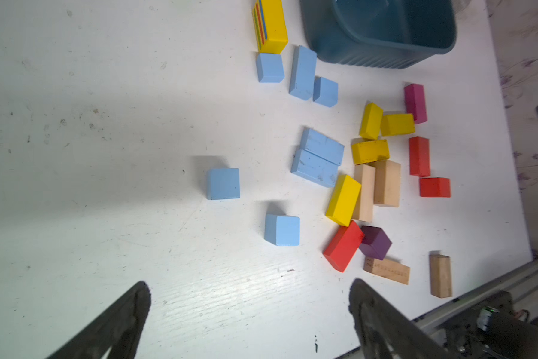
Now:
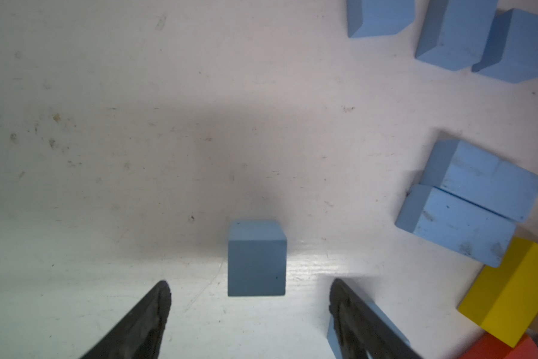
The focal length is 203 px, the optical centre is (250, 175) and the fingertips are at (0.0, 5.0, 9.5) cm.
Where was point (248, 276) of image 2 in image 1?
[221, 187]
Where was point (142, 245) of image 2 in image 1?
[151, 189]
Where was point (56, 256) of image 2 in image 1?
[88, 199]
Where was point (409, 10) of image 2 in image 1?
[282, 73]
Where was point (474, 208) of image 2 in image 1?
[320, 159]
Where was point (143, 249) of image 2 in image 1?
[152, 191]
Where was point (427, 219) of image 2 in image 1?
[301, 164]
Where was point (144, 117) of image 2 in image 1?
[153, 113]
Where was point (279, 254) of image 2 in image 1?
[236, 176]
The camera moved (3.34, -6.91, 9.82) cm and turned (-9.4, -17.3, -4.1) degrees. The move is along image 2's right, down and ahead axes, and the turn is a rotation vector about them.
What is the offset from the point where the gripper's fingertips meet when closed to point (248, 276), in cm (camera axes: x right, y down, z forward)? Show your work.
In image 1: (221, 187)
Lens distortion: small
With the camera's turn undone = (221, 187) rotated by (9.4, 17.3, 4.1) degrees = (283, 153)
Parallax in y = 153 − 276 = -123 px
Pixels from centre = 153 − 175 = -22 px
Depth = (focal length × move down − pixels from centre × move ahead) / parallax = (203 × (-6.91) − (-22) × 9.82) / (-123) = (-1402.73 − (-216.04)) / (-123) = -1186.69 / (-123) = 9.6 cm
Right of the camera ≈ -0.1 cm
Down from the camera ≈ 4.5 cm
Offset = (right, down, depth) − fingertips = (-0.1, 4.5, 9.6) − (0.0, 5.0, 9.5) = (-0.1, -0.5, 0.1) cm
If I closed now, would that point be between the fingertips? yes
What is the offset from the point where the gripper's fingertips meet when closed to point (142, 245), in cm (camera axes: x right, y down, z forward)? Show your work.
In image 1: (151, 189)
Lens distortion: small
With the camera's turn undone = (151, 189) rotated by (9.4, 17.3, 4.1) degrees = (219, 151)
Parallax in y = 151 − 245 = -94 px
Pixels from centre = 151 − 175 = -24 px
Depth = (focal length × move down − pixels from centre × move ahead) / parallax = (203 × (-6.91) − (-24) × 9.82) / (-94) = (-1402.73 − (-235.68)) / (-94) = -1167.05 / (-94) = 12.4 cm
Right of the camera ≈ -6.7 cm
Down from the camera ≈ 4.0 cm
Offset = (right, down, depth) − fingertips = (-6.7, 4.0, 12.4) − (0.0, 5.0, 9.5) = (-6.7, -1.0, 2.9) cm
If I closed now, would that point be between the fingertips? no
